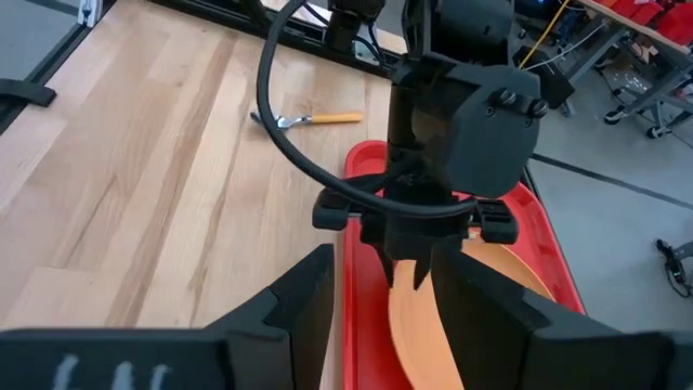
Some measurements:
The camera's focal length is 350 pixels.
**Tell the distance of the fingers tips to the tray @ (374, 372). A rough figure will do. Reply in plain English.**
That's about 0.29 m.

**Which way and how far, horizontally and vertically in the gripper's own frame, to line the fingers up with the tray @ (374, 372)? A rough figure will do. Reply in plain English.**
Go 0.02 m right and 0.23 m down.

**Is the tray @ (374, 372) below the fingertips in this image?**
Yes.

